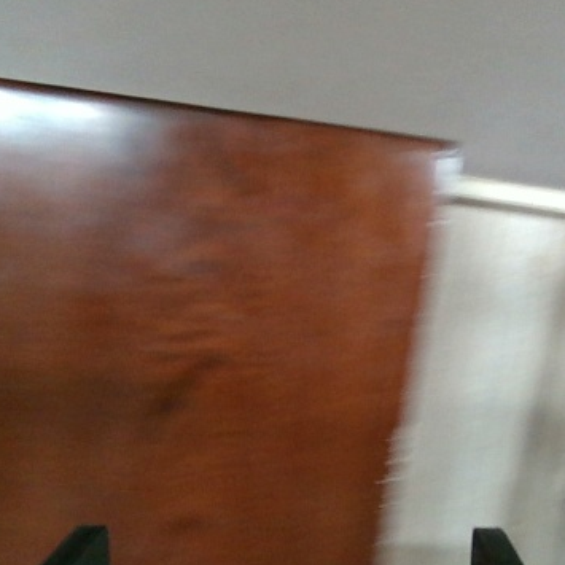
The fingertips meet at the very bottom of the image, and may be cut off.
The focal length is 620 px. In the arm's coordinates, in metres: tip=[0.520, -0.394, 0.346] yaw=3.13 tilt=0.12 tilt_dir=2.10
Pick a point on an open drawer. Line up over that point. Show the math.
Open drawer: pixel (529, 414)
Where the gripper would land: (289, 398)
Error right in the picture ≈ 0.172 m
Error up in the picture ≈ -0.058 m
Picture right, in the arm's axes = (cos(yaw), sin(yaw)) = (cos(3.13), sin(3.13)) = (-1.000, 0.012)
Picture up, in the arm's axes = (-sin(yaw), cos(yaw)) = (-0.012, -1.000)
Move = error right × picture right + error up × picture up = 0.172 × (-1.000, 0.012) + (-0.058) × (-0.012, -1.000) = (-0.171, 0.060) m
New position = tip + move = (0.520, -0.394) + (-0.171, 0.060) = (0.349, -0.334) m
Distance to move = √((-0.171)² + 0.060²) = 0.181 m
Lined up before the move (within 0.02 m)? 0.181 ≥ 0.02, so no
